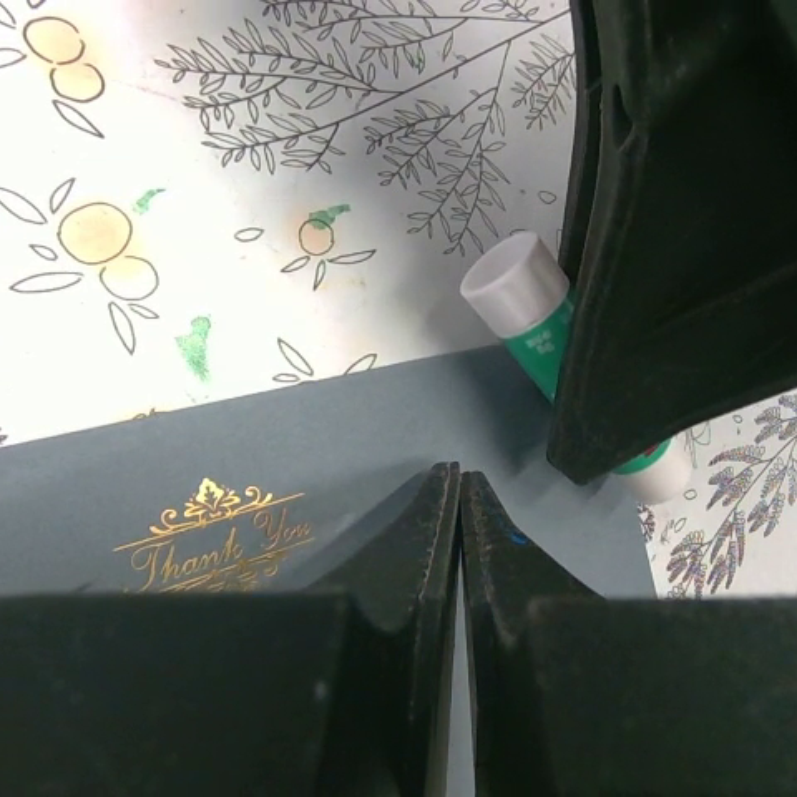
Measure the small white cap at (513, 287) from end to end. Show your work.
Physical span ≈ 1.9 cm
Edge pixels: (478, 314), (554, 257)
Apparent span = √((554 - 478)² + (314 - 257)²) = 95 px
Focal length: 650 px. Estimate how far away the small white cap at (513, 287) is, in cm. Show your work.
Distance = focal length · physical span / apparent span = 650 · 1.9 / 95 = 13.0 cm
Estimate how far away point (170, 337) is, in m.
0.126
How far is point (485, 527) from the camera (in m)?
0.103
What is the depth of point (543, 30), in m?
0.186
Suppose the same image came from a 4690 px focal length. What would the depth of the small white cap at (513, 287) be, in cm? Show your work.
Distance = focal length · physical span / apparent span = 4690 · 1.9 / 95 = 93.8 cm
